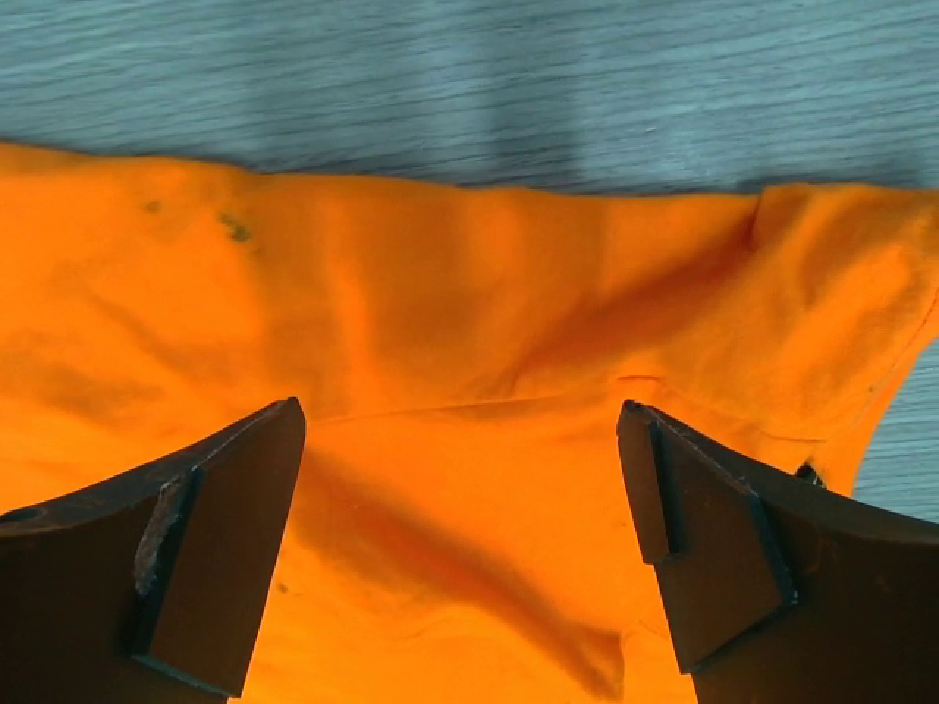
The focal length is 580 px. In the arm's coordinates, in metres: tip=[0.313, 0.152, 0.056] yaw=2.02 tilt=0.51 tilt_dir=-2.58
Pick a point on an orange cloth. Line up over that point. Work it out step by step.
Orange cloth: pixel (461, 336)
Spot straight below the gripper: (470, 365)
Error right in the image ≈ -0.003 m
Error up in the image ≈ 0.009 m
Image right, in the arm's axes = (cos(yaw), sin(yaw)) = (cos(2.02), sin(2.02)) = (-0.434, 0.901)
Image up, in the arm's axes = (-sin(yaw), cos(yaw)) = (-0.901, -0.434)
Move = error right × image right + error up × image up = -0.003 × (-0.434, 0.901) + 0.009 × (-0.901, -0.434) = (-0.007, -0.007) m
New position = tip + move = (0.313, 0.152) + (-0.007, -0.007) = (0.306, 0.145) m
Distance to move = √((-0.007)² + (-0.007)²) = 0.010 m
Lined up before the move (within 0.02 m)? 0.010 < 0.02, so yes
